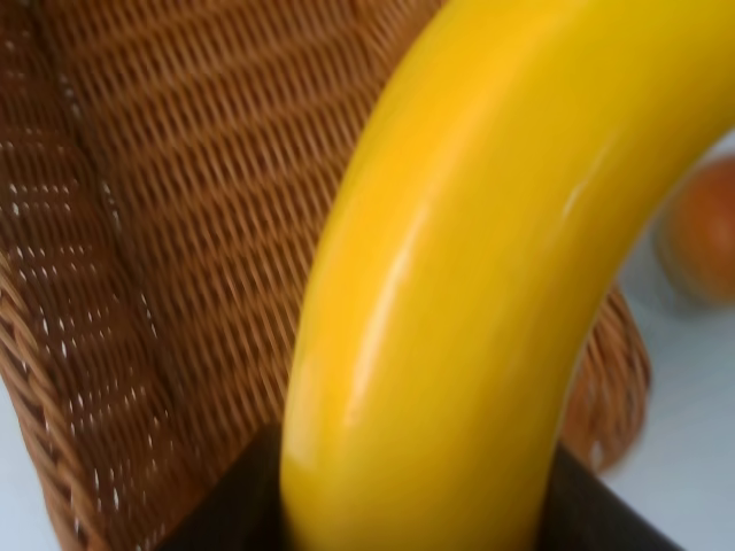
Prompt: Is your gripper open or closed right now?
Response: Open, around the curved object

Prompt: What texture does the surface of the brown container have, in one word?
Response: Woven

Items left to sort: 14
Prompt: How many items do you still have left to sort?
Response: 14 items

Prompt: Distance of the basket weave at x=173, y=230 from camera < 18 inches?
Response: Yes.

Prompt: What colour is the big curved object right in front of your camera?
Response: The big curved object is yellow.

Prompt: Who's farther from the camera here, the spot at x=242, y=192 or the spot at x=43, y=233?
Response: The spot at x=242, y=192.

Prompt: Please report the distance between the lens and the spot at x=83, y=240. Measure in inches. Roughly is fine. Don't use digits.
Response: Eleven inches.

